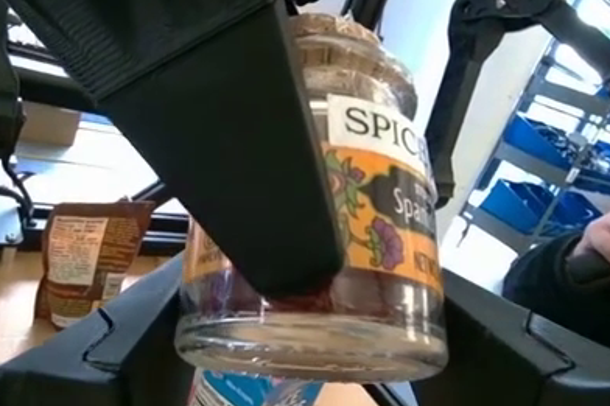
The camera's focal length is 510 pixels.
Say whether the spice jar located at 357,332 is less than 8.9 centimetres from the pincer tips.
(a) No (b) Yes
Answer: (b)
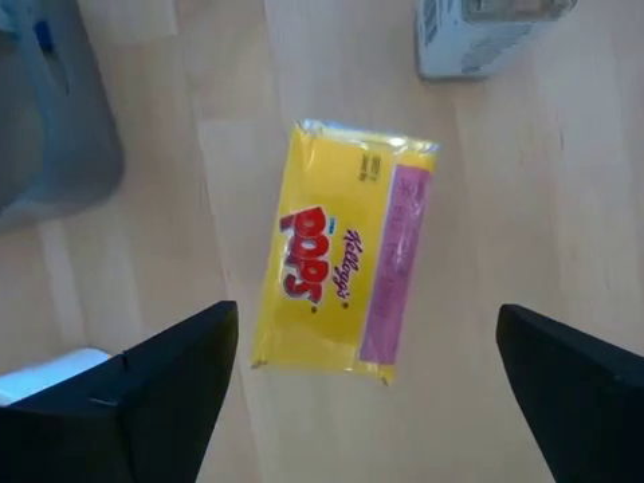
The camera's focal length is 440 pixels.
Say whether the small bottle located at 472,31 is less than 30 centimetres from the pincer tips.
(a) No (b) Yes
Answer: (b)
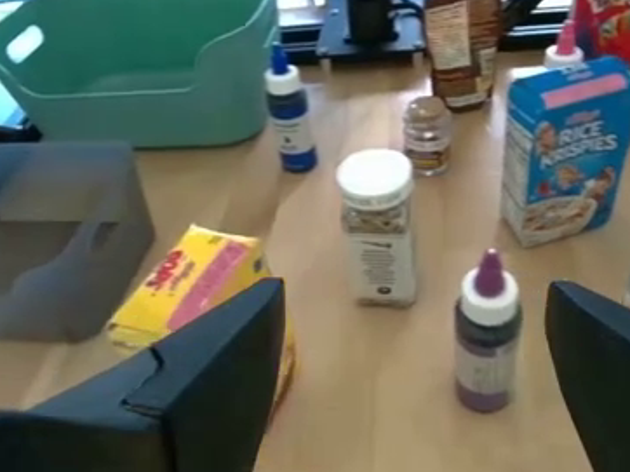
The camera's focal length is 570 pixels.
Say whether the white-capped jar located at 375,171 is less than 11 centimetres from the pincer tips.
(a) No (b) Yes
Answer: (a)
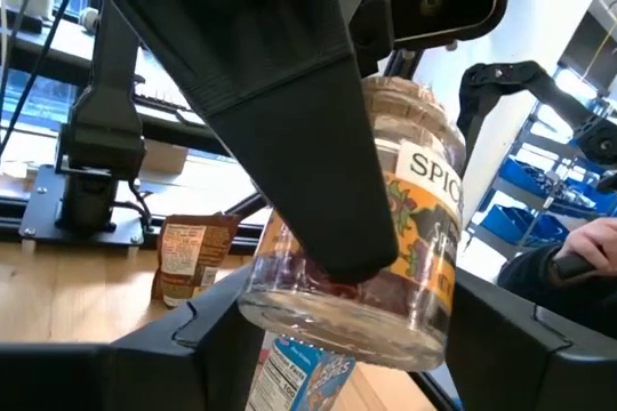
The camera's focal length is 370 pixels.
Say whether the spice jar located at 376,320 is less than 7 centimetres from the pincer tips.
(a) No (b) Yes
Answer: (b)
